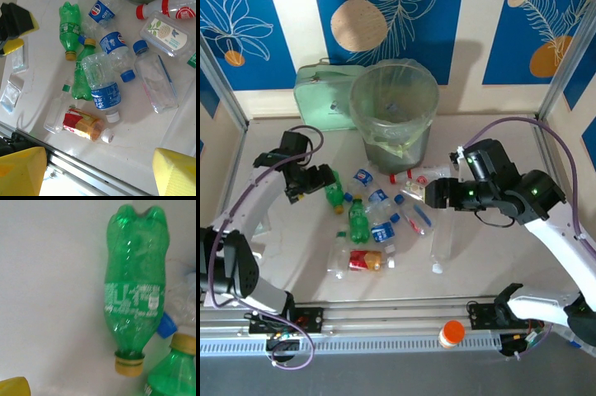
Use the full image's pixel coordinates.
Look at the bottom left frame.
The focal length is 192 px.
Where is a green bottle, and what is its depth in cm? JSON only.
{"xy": [137, 306], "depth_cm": 16.7}
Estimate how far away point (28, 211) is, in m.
0.188
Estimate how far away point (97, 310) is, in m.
0.220
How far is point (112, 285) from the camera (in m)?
0.174
